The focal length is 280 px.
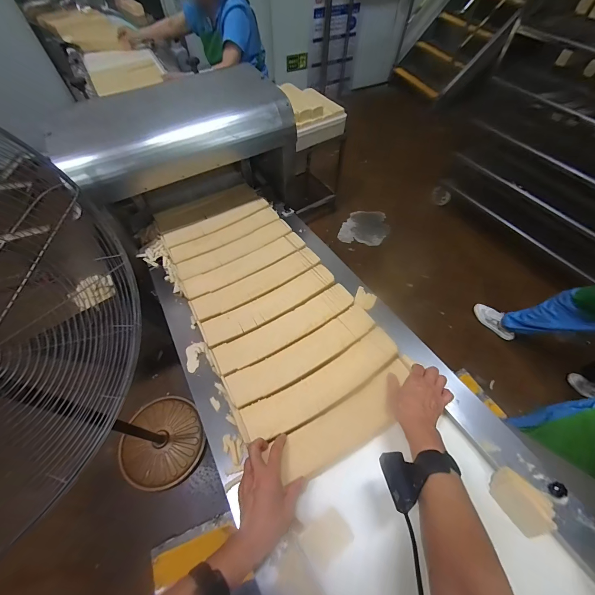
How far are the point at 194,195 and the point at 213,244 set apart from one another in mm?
350

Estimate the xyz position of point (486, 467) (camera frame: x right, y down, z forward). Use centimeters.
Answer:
(35.5, 31.9, 53.4)

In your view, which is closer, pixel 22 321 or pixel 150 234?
pixel 22 321

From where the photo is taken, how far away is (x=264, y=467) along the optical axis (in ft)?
1.59

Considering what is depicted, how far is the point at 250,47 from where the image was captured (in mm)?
1765

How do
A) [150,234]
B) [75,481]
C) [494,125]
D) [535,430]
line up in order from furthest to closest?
[494,125] → [75,481] → [150,234] → [535,430]

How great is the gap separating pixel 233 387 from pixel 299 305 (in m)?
0.26

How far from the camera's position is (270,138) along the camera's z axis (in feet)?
3.01

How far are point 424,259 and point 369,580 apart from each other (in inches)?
84.65

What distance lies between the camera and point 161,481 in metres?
1.38

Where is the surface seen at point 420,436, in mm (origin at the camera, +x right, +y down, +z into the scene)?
(195, 220, 449)

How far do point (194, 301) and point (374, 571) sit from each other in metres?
0.68

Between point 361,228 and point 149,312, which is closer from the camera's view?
point 149,312

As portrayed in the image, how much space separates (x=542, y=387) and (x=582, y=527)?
5.143 ft

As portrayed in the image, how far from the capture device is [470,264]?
2.23 meters

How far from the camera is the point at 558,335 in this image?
1.65 metres

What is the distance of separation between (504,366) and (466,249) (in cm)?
101.1

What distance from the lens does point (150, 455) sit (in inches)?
56.17

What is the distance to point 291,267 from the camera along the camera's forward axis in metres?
0.82

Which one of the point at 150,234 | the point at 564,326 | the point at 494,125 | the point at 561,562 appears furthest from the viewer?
the point at 494,125

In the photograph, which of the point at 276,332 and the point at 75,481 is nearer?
the point at 276,332

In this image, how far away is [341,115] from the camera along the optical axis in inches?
67.73

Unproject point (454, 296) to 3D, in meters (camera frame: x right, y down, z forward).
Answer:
(1.123, -0.007, 2.036)
